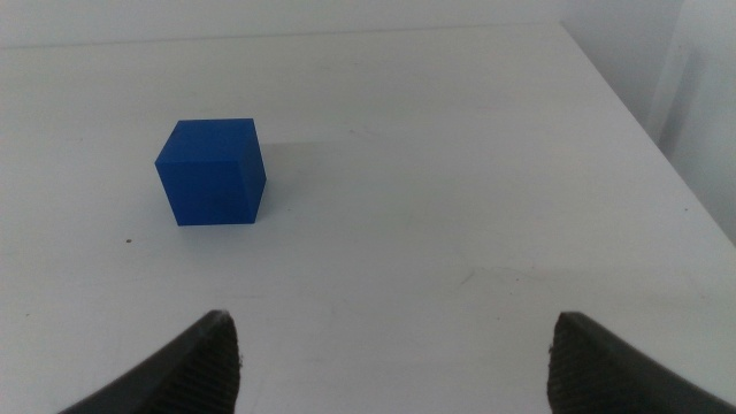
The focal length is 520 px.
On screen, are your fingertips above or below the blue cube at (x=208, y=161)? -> below
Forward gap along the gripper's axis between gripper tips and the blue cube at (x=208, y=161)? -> 20.3 cm
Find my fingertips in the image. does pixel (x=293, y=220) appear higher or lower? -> higher
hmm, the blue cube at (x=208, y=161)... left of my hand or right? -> left
